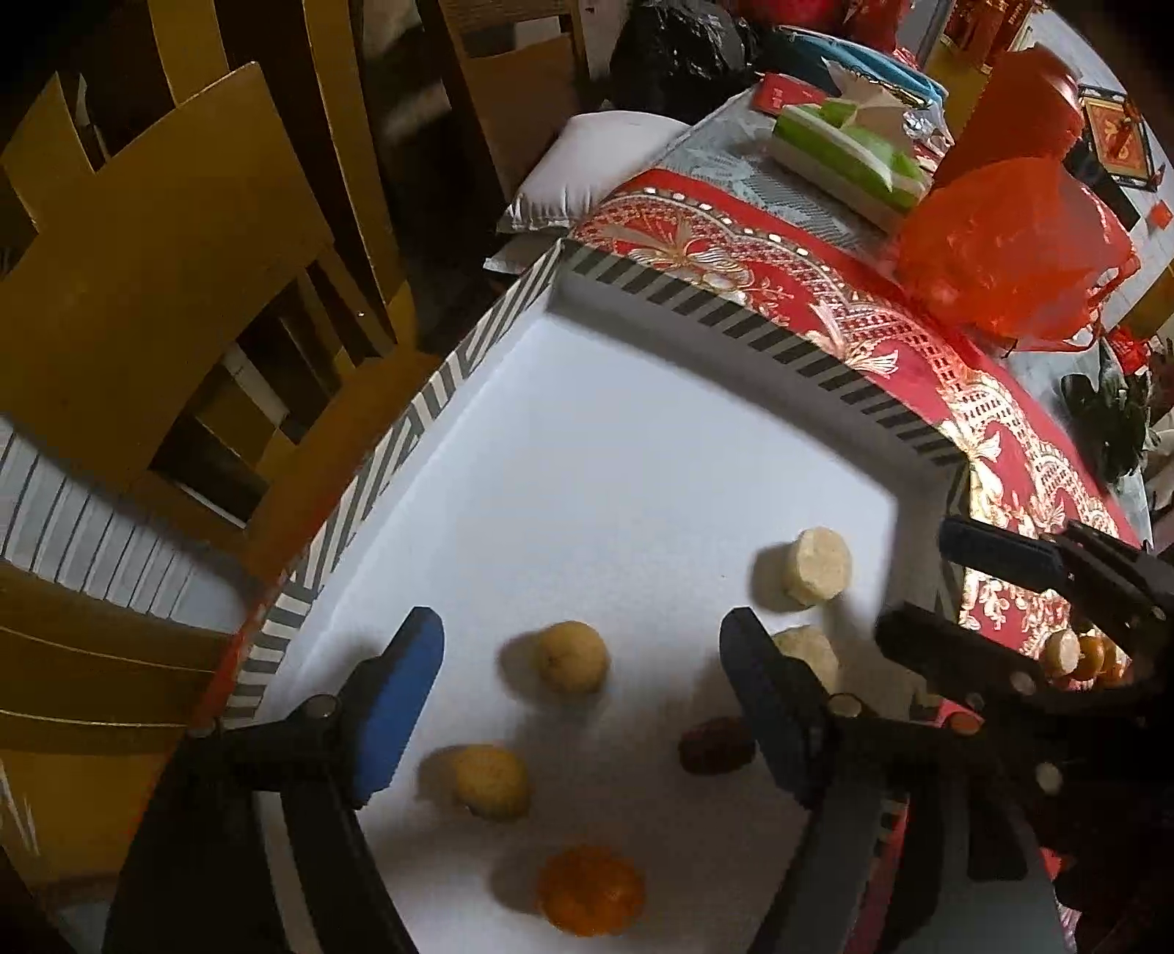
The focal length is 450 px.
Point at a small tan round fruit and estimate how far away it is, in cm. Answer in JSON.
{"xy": [572, 660], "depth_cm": 13.4}
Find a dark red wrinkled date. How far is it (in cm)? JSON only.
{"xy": [715, 746], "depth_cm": 12.8}
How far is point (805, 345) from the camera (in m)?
0.17
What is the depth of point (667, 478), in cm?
18.1
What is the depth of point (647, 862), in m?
0.12
